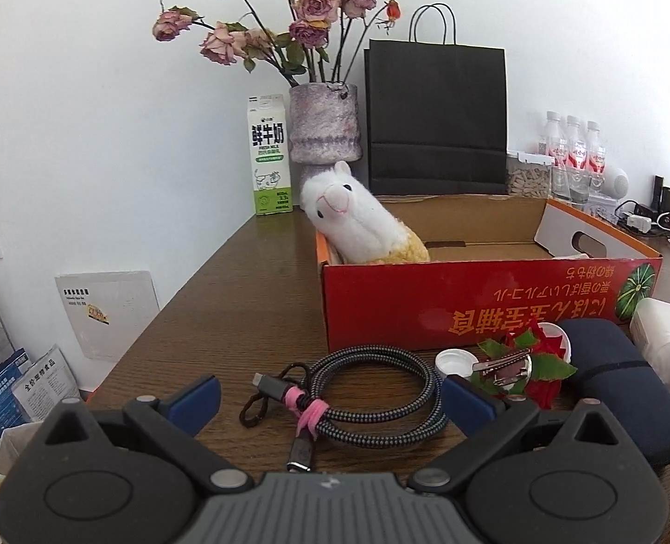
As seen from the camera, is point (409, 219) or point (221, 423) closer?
point (221, 423)

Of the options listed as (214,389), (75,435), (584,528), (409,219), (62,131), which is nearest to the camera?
(584,528)

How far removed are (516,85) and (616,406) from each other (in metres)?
0.711

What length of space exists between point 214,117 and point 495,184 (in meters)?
0.597

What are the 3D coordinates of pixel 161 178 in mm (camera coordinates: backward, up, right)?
(-740, 231, -415)

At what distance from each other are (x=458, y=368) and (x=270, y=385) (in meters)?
0.120

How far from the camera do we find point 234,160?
0.717 metres

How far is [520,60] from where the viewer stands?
1.888 feet

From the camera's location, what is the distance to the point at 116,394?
0.672ft

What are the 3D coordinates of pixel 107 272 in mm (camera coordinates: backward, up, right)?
(-847, 7, -657)

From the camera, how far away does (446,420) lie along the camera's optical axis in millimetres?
169

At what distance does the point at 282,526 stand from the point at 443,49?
67.9 cm

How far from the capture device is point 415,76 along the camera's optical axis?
53.7 cm

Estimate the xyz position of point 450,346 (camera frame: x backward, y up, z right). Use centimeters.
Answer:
(-24.4, -5.5, 8.6)

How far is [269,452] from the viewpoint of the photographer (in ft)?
0.550

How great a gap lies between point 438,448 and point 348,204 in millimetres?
167

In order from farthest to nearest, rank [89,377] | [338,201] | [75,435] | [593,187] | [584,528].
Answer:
[89,377], [593,187], [338,201], [75,435], [584,528]

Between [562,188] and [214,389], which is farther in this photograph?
[562,188]

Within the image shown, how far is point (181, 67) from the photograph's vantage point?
0.634 metres

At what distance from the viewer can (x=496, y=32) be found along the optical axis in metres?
0.556

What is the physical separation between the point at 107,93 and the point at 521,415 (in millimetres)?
984

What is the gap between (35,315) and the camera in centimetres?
94.6

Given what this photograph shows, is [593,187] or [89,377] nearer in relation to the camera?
[593,187]
